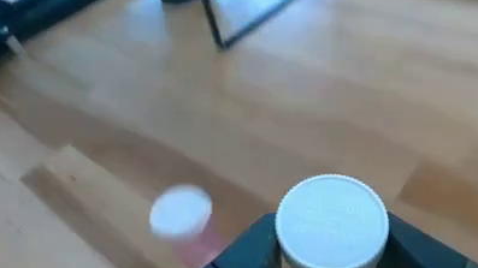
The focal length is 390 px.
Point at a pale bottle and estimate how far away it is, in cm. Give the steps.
Location: (331, 245)
Edge pixels: (290, 266), (388, 233)
Apparent size = √((388 - 290)² + (266 - 233)²) = 103 px
Real size ≈ 2.3 cm
Depth = focal length · real size / apparent size = 390 · 2.3 / 103 = 8.7 cm
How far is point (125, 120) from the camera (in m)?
0.33
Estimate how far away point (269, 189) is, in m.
0.26
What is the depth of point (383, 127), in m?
0.28
